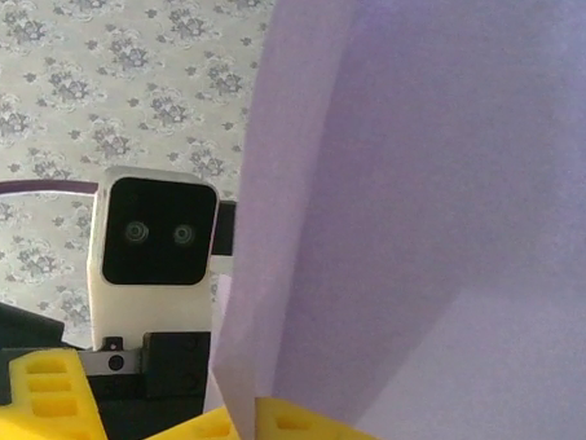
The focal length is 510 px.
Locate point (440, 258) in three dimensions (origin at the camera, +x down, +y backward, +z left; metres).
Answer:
(0.011, -0.147, -0.041)

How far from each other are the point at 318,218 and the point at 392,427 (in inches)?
2.63

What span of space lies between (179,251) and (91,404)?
0.08 m

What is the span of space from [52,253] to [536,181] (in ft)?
1.95

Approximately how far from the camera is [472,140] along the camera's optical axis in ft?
0.48

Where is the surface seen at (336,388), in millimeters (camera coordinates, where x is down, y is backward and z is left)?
(47, -142, -12)

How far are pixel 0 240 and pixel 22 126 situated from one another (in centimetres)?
14.4

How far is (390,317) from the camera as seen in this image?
0.14 m

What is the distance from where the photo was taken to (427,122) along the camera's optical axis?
14.2 cm

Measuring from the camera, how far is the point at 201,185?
0.19 m

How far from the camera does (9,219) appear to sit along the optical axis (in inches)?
23.11

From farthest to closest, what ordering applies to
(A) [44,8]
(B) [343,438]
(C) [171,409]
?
(A) [44,8]
(C) [171,409]
(B) [343,438]

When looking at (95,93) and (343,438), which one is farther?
(95,93)

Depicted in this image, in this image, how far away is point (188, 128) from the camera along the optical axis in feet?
2.18

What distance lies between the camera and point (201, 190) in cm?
18.9

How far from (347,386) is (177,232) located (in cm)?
8.5

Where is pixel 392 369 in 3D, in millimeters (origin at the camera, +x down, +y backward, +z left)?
(43, -147, -28)

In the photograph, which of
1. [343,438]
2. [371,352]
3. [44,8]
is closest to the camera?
[343,438]

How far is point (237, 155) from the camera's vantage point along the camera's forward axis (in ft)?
2.25

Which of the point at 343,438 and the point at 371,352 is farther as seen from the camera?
the point at 371,352

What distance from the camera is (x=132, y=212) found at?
0.18m

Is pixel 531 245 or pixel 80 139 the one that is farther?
pixel 80 139

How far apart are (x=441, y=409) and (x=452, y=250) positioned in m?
0.05
